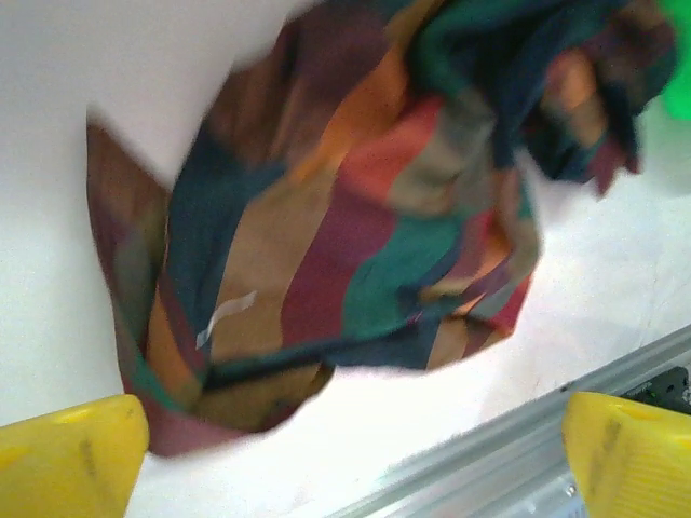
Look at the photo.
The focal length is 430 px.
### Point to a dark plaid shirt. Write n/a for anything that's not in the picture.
324,248

